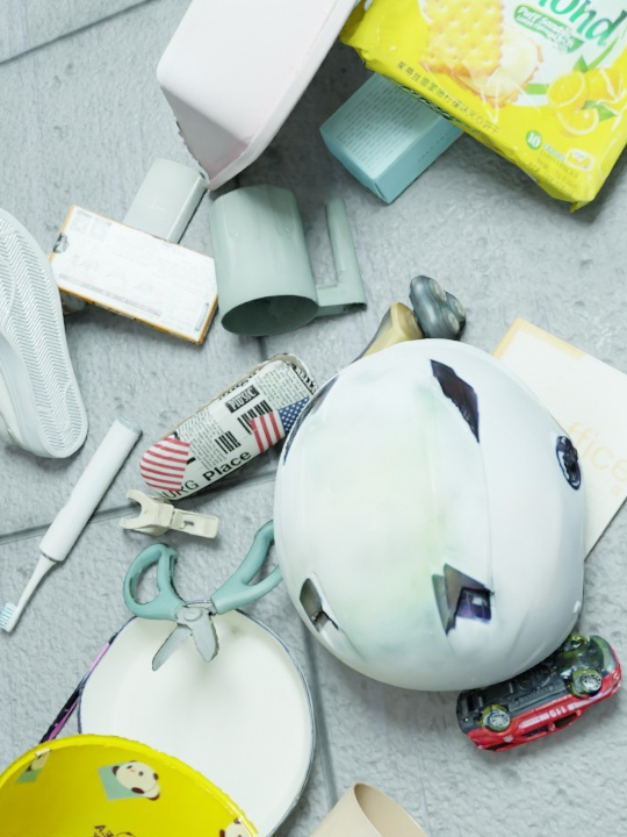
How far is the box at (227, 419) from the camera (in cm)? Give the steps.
Edges: (152, 490), (311, 373)
True size ~ 16.3 cm
Size in pixels = sqrt((311 - 152)**2 + (490 - 373)**2) = 197 px
Focal length ~ 1070 px
Depth = focal length * true size / size in pixels = 1070 * 16.3 / 197 = 88.5 cm
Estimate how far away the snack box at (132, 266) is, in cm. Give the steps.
Edges: (54, 242), (215, 305)
True size ~ 15.4 cm
Size in pixels = sqrt((215 - 54)**2 + (305 - 242)**2) = 173 px
Depth = focal length * true size / size in pixels = 1070 * 15.4 / 173 = 95.2 cm
